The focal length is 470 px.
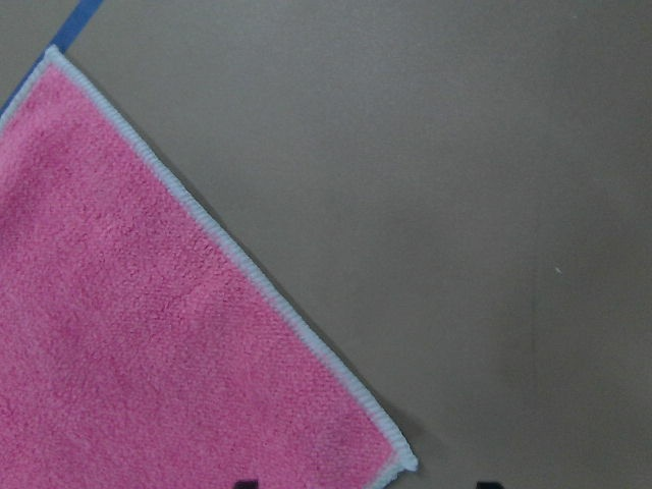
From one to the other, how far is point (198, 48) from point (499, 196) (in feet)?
0.462

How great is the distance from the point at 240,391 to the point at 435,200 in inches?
4.51

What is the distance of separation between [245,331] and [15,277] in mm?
122

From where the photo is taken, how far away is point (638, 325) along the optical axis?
0.165 metres

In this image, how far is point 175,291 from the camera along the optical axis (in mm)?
209

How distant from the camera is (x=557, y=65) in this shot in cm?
17.0

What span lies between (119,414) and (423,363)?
14.0cm

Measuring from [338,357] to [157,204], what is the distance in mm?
104

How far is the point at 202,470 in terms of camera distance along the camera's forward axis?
0.676ft

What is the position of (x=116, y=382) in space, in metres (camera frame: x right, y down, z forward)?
(-0.096, 0.064, 0.216)

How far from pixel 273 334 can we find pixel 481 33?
144mm

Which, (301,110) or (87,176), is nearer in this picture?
(301,110)

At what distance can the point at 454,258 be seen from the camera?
0.591ft

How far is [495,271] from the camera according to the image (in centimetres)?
17.7

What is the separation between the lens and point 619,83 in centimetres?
16.6

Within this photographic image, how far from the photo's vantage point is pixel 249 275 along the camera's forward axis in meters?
0.200

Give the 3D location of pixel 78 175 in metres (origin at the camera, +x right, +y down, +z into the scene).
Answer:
(-0.116, -0.031, 0.220)

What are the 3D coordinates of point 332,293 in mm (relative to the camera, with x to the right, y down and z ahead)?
(3, 21, 192)

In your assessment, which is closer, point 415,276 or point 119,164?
point 415,276

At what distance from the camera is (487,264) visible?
0.177 meters

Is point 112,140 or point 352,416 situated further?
point 112,140
